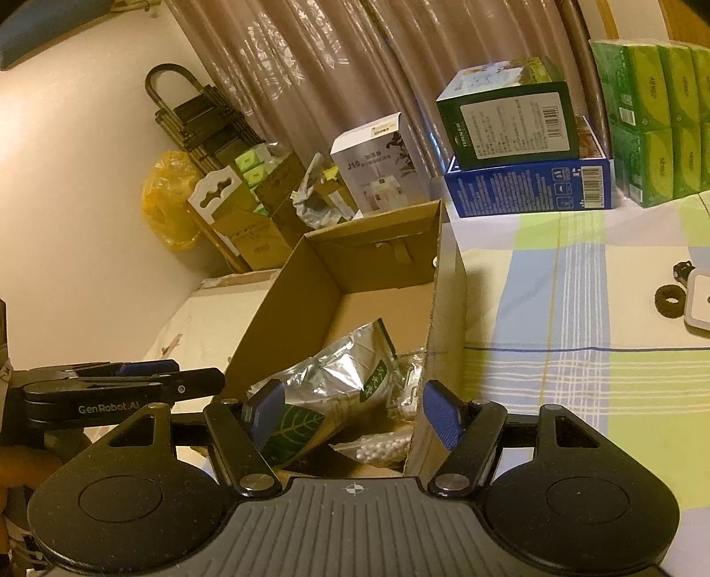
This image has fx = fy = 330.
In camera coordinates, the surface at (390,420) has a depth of 0.35 meters.
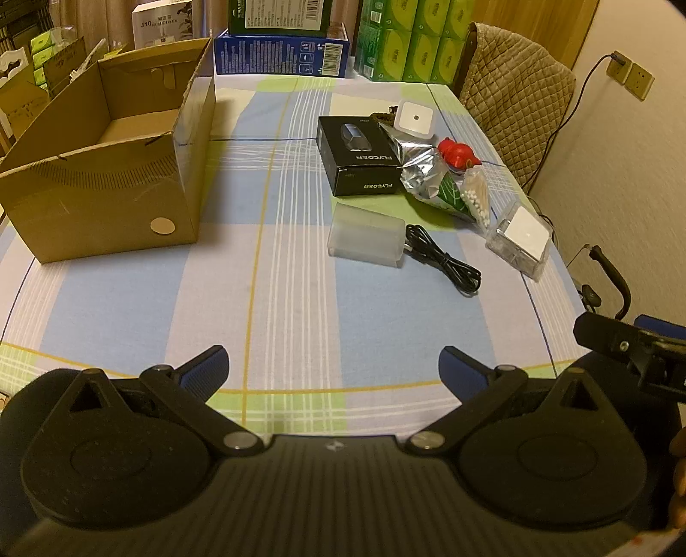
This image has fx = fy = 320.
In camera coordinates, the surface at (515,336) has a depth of 0.28 meters.
